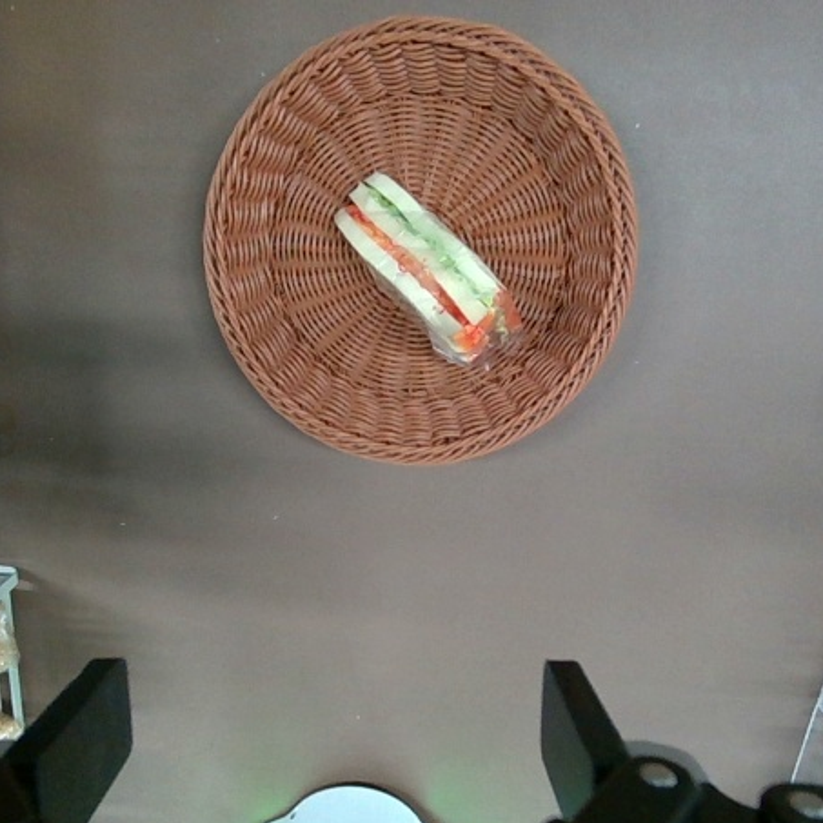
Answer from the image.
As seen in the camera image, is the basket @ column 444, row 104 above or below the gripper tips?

above

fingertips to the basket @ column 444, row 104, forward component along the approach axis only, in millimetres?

approx. 367 mm

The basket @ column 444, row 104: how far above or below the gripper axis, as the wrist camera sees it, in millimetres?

232 mm up

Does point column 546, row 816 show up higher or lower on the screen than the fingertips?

lower

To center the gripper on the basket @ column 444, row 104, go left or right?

right

